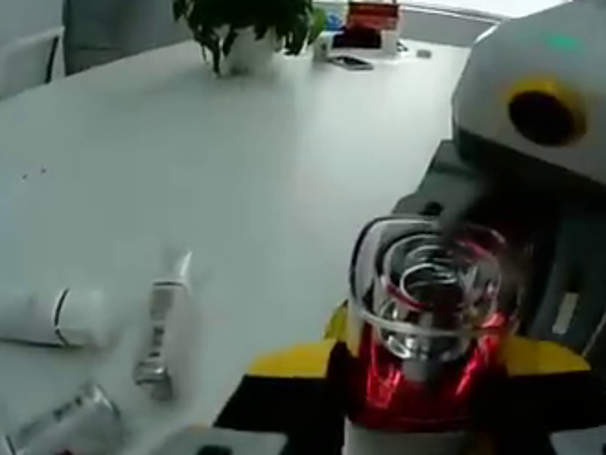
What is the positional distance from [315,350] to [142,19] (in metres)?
3.209

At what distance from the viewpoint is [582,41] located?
0.083 metres

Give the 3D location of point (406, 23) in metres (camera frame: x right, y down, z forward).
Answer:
(0.565, -1.207, 2.013)

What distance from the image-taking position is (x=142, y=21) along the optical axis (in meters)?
2.577

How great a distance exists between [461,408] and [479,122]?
0.096 m

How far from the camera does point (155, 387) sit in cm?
23.3

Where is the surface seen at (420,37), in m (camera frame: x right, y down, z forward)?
(0.661, -1.123, 2.027)

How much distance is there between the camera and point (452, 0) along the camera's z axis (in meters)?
1.876

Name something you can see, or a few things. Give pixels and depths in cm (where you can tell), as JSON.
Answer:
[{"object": "white table", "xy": [190, 164], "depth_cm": 49.7}, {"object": "slim tube", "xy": [164, 321], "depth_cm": 24.5}, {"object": "potted plant", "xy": [249, 2], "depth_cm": 77.3}, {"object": "white tube", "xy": [34, 317]}, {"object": "silvery bottle", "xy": [61, 437]}]

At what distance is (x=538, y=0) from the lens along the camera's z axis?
5.447ft

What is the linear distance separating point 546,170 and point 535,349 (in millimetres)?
69

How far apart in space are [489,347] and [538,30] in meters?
0.095

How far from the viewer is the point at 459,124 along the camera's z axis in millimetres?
137

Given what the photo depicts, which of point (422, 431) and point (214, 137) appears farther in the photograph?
point (214, 137)

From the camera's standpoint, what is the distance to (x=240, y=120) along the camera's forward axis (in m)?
0.635

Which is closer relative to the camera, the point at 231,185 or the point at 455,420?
the point at 455,420

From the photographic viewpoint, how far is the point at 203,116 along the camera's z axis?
25.72 inches

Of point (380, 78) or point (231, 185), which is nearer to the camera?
point (231, 185)
